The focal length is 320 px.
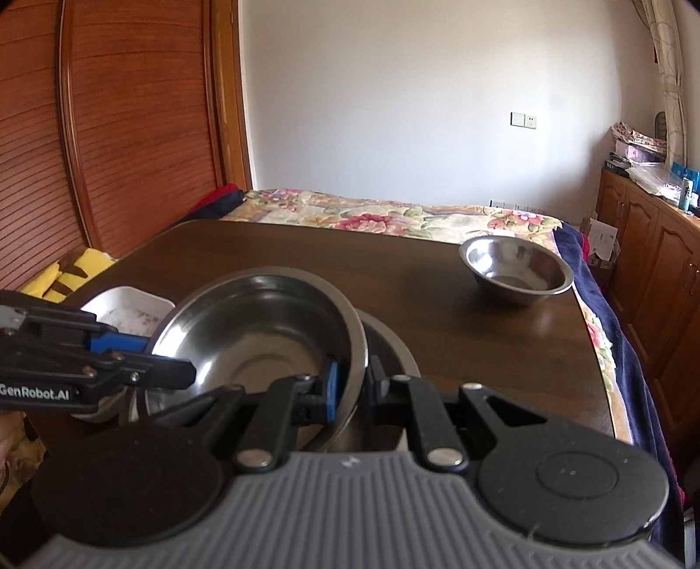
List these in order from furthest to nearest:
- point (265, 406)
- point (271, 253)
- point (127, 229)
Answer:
point (127, 229), point (271, 253), point (265, 406)

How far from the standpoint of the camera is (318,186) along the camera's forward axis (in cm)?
228.3

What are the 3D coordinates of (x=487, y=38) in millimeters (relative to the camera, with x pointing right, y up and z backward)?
(816, 1509, -1392)

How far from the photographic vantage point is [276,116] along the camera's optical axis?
208.3 cm

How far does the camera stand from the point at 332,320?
0.160 meters

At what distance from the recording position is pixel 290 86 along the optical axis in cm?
193.5

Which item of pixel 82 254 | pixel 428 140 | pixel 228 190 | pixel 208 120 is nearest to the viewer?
pixel 82 254

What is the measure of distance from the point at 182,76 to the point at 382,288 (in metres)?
1.258

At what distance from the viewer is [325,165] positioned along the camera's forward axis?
2.183 metres

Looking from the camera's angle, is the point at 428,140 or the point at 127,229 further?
the point at 428,140

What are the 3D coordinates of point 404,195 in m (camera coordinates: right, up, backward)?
(0.352, 0.631, -2.119)

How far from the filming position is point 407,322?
0.303 m

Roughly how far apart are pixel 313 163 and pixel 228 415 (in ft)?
7.661

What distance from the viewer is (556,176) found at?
1.686 m

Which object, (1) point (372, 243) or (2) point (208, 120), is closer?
(1) point (372, 243)

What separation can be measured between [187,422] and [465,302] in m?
0.301

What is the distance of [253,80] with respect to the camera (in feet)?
6.458

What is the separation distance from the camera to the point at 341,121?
198.3 centimetres

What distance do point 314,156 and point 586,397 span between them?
2.269m

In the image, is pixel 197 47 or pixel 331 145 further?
pixel 331 145

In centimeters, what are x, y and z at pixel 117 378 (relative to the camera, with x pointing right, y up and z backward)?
(-11.2, -4.3, -12.0)

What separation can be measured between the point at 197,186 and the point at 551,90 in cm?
204.0

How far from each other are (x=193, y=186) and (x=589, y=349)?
139.0 cm
